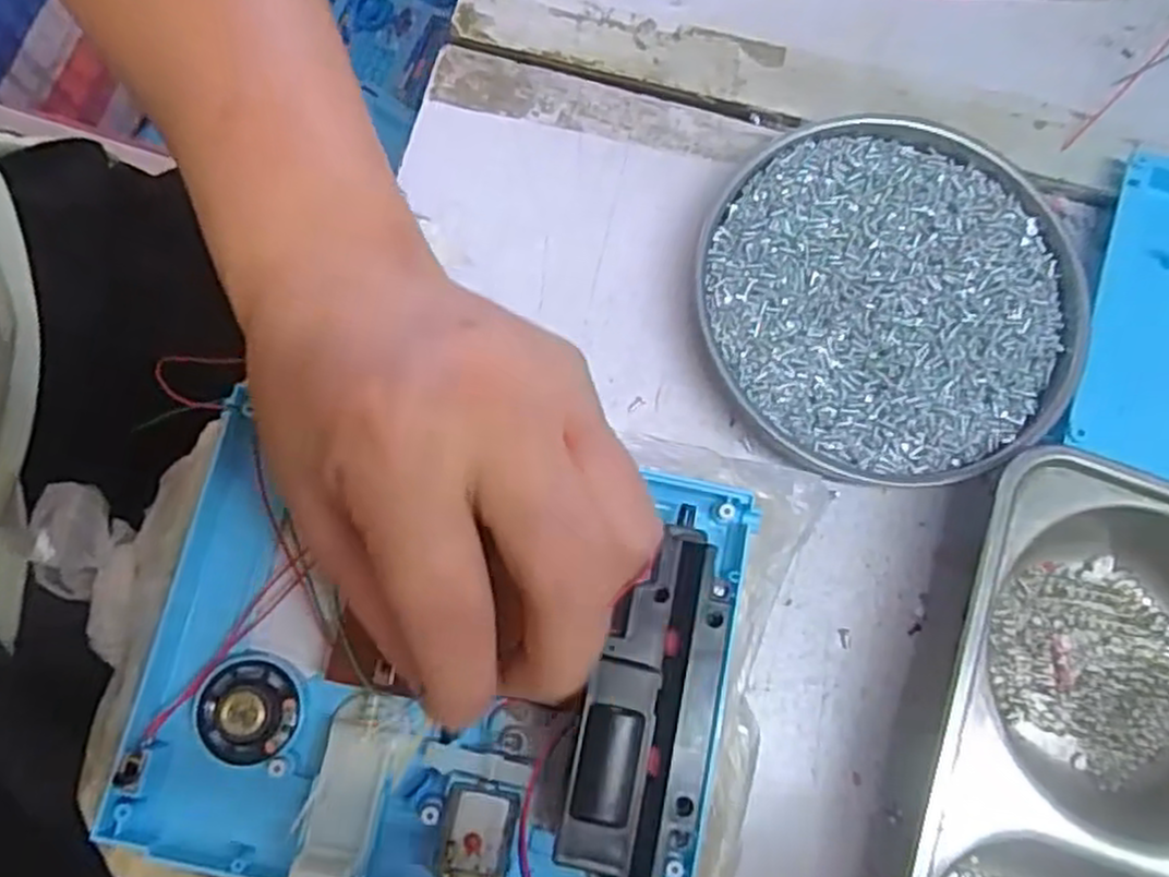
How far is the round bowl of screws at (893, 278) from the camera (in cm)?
29.9
